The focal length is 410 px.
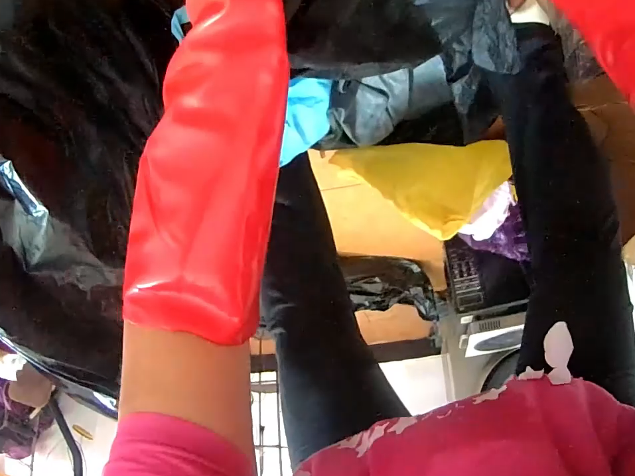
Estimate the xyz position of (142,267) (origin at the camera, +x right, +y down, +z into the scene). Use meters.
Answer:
(-0.116, 0.022, 0.257)

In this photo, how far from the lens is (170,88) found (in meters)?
0.271

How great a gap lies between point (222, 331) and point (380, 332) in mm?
1864

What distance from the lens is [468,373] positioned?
1304 mm

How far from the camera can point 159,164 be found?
261 mm

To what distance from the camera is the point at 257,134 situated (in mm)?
255

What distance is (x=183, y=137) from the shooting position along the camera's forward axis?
259mm

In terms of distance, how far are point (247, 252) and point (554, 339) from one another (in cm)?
20.5

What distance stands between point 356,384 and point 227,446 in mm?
372

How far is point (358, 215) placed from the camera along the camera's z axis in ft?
4.033

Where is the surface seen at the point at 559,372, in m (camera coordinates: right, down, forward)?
(0.145, 0.088, 0.210)

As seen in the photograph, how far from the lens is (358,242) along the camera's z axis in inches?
51.01

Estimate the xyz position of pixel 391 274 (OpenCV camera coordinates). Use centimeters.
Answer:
(24.2, 12.2, 132.4)

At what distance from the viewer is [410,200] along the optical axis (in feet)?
2.418

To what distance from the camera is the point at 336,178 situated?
917 mm

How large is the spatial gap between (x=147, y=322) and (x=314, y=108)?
40.4 cm
